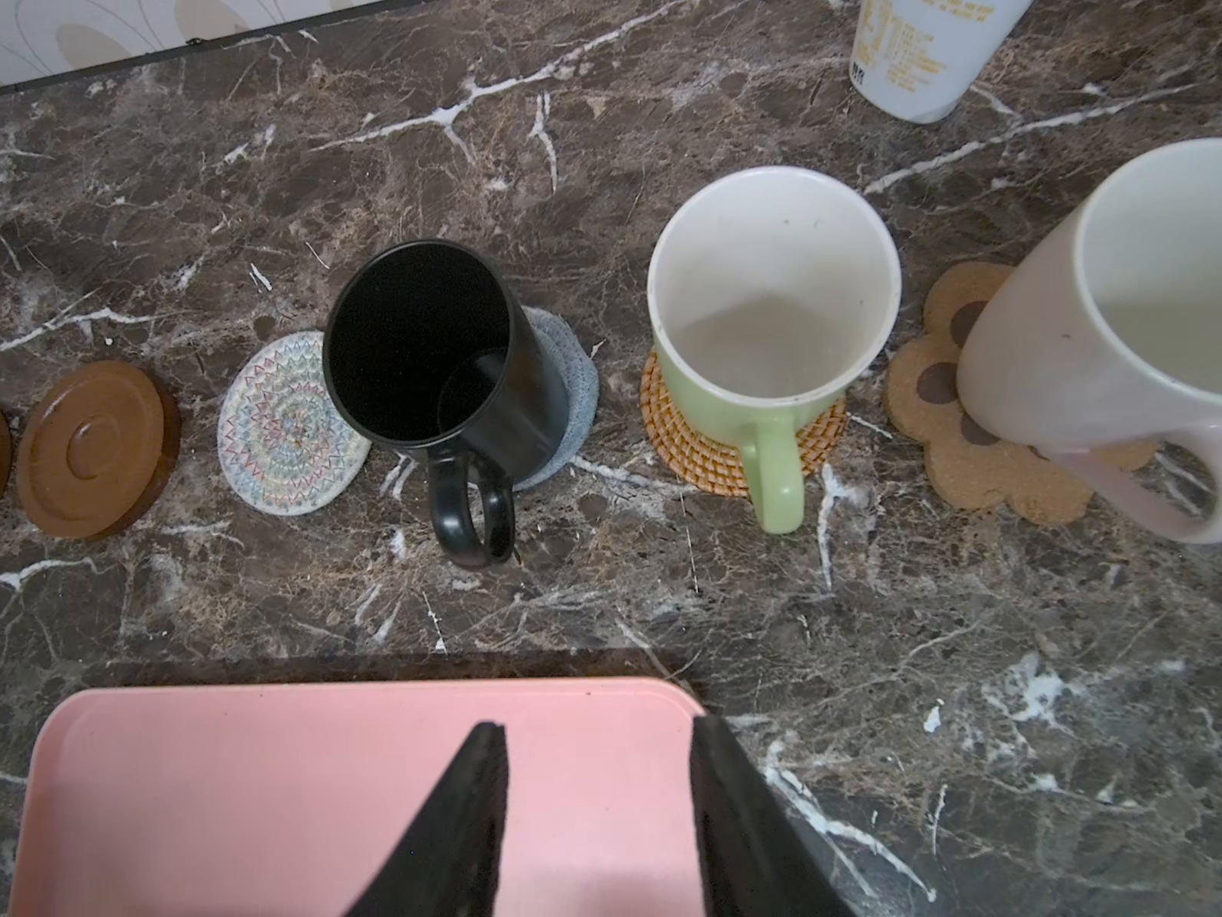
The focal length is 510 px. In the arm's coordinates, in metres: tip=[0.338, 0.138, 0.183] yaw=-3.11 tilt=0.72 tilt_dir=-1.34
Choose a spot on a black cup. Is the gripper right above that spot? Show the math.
Black cup: at (421, 358)
Where the gripper would land: (659, 649)
Gap right in the image ≈ -0.115 m
Gap up in the image ≈ 0.134 m
Image right, in the arm's axes = (cos(yaw), sin(yaw)) = (cos(-3.11), sin(-3.11)) = (-1.000, -0.032)
Image up, in the arm's axes = (-sin(yaw), cos(yaw)) = (0.032, -1.000)
Move = gap right * image right + gap up * image up = -0.115 * (-1.000, -0.032) + 0.134 * (0.032, -1.000) = (0.119, -0.130) m
Target = tip + move = (0.338, 0.138) + (0.119, -0.130) = (0.457, 0.008) m
Length of the move = sqrt(0.119^2 + (-0.130)^2) = 0.176 m
Lined up (within 0.02 m)? 0.176 >= 0.02, so no
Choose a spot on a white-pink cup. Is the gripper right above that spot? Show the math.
White-pink cup: at (1175, 301)
Where the gripper would land: (659, 649)
Gap right in the image ≈ 0.203 m
Gap up in the image ≈ 0.129 m
Image right, in the arm's axes = (cos(yaw), sin(yaw)) = (cos(-3.11), sin(-3.11)) = (-1.000, -0.032)
Image up, in the arm's axes = (-sin(yaw), cos(yaw)) = (0.032, -1.000)
Move = gap right * image right + gap up * image up = 0.203 * (-1.000, -0.032) + 0.129 * (0.032, -1.000) = (-0.199, -0.135) m
Target = tip + move = (0.338, 0.138) + (-0.199, -0.135) = (0.139, 0.003) m
Length of the move = sqrt((-0.199)^2 + (-0.135)^2) = 0.240 m
Lined up (within 0.02 m)? 0.240 >= 0.02, so no
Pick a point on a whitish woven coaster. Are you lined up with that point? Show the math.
Whitish woven coaster: at (278, 445)
Where the gripper would land: (659, 649)
Gap right in the image ≈ -0.227 m
Gap up in the image ≈ 0.104 m
Image right, in the arm's axes = (cos(yaw), sin(yaw)) = (cos(-3.11), sin(-3.11)) = (-1.000, -0.032)
Image up, in the arm's axes = (-sin(yaw), cos(yaw)) = (0.032, -1.000)
Move = gap right * image right + gap up * image up = -0.227 * (-1.000, -0.032) + 0.104 * (0.032, -1.000) = (0.230, -0.097) m
Target = tip + move = (0.338, 0.138) + (0.230, -0.097) = (0.568, 0.041) m
Length of the move = sqrt(0.230^2 + (-0.097)^2) = 0.250 m
Lined up (within 0.02 m)? 0.250 >= 0.02, so no
